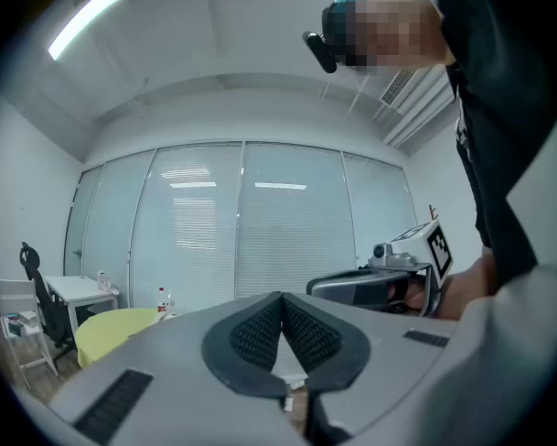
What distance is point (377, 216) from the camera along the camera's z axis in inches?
52.08

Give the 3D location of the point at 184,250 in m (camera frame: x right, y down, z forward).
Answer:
(-0.828, 0.240, 1.065)

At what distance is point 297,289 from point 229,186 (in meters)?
1.111

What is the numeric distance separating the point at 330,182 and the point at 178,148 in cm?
175.8

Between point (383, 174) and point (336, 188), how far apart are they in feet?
2.774

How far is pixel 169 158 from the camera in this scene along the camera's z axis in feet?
4.098

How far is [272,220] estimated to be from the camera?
46.96 inches

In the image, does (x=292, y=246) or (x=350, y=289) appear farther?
(x=292, y=246)

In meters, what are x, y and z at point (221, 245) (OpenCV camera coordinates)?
(-0.480, 0.193, 1.110)

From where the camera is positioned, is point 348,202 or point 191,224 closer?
point 191,224

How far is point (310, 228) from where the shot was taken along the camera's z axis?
47.62 inches

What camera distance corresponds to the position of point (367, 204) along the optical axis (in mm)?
1342

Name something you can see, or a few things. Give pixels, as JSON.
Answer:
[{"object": "table", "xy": [116, 327]}]

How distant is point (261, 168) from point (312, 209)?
0.644 metres

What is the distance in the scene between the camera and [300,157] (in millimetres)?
1393

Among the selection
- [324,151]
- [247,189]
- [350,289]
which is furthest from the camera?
[324,151]

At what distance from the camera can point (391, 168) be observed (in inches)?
61.29

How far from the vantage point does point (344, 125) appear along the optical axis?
1.625 metres
